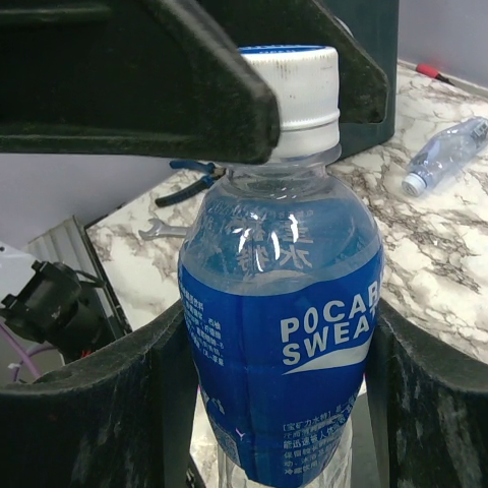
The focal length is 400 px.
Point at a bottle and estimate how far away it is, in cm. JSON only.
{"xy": [281, 261], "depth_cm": 8.6}
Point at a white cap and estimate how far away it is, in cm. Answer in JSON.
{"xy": [301, 73], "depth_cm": 7.8}
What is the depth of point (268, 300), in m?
0.084
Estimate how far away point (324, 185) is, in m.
0.096
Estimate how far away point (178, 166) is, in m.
0.770
